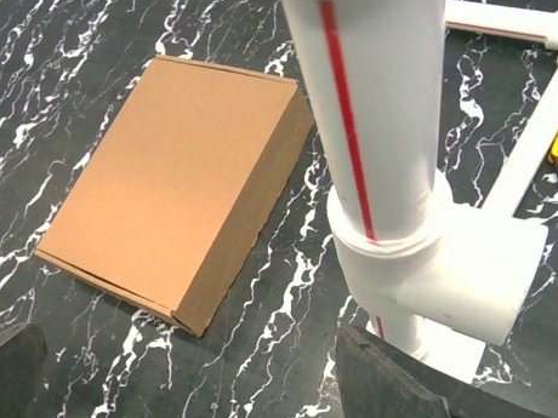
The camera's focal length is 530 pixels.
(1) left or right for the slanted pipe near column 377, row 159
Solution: In this image, the slanted pipe near column 377, row 159 sits on the gripper's right.
